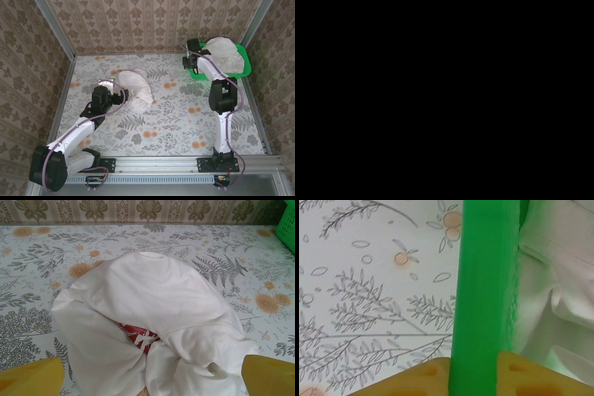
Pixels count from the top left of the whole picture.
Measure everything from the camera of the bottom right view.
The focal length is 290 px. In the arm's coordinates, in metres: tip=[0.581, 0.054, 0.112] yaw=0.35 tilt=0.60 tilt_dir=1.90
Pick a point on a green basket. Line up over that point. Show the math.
Green basket: at (487, 216)
Going straight down, the gripper lands at: (470, 369)
Error right in the image ≈ 0.006 m
Error up in the image ≈ 0.050 m
Image right, in the arm's axes = (cos(yaw), sin(yaw)) = (cos(0.35), sin(0.35)) = (0.939, 0.343)
Image up, in the arm's axes = (-sin(yaw), cos(yaw)) = (-0.343, 0.939)
Move = error right · image right + error up · image up = 0.006 · (0.939, 0.343) + 0.050 · (-0.343, 0.939) = (-0.012, 0.049) m
New position = tip + move = (0.581, 0.054) + (-0.012, 0.049) = (0.569, 0.103) m
Length of the move = √((-0.012)² + 0.049²) = 0.050 m
Lined up before moving (within 0.02 m)? 0.050 ≥ 0.02, so no
